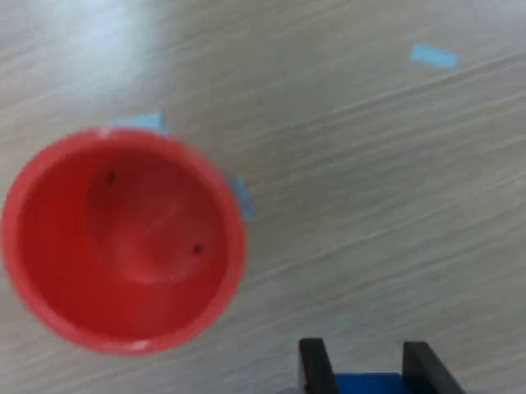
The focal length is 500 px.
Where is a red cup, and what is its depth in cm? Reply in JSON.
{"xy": [123, 231], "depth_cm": 26.7}
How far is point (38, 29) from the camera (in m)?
0.25
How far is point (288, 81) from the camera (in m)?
0.26
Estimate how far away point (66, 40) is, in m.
0.26
